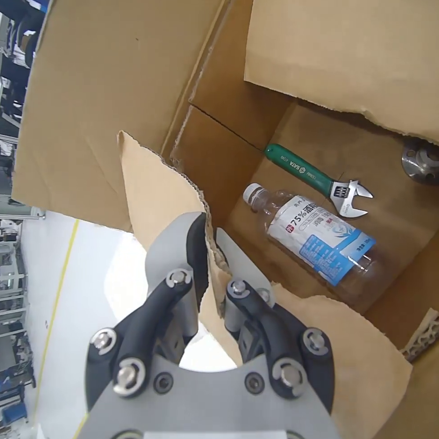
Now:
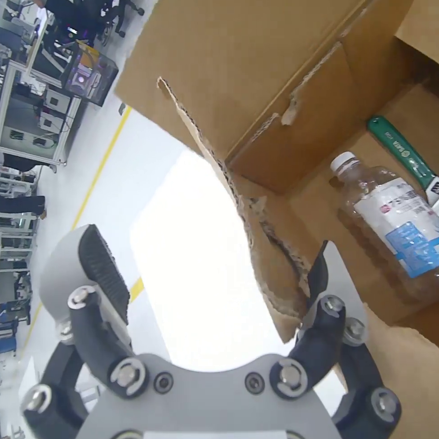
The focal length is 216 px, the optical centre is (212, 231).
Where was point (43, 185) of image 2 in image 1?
[26, 241]
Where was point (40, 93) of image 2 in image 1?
[8, 153]
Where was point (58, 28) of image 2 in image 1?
[15, 90]
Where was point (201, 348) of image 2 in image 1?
hidden
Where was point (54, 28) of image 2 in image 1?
[11, 90]
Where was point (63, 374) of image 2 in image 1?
on the gripper
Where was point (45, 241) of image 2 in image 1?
[37, 297]
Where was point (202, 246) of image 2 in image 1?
hidden
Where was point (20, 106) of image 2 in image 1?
out of view
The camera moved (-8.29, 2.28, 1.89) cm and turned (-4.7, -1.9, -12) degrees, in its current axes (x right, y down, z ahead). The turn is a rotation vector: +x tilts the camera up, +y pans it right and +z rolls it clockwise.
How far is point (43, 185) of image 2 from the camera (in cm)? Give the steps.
In image 1: (26, 241)
Lens distortion: too large to triangulate
Depth ≈ 378.2 cm
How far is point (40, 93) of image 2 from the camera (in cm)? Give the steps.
In image 1: (8, 153)
Lens distortion: too large to triangulate
Depth ≈ 256.1 cm
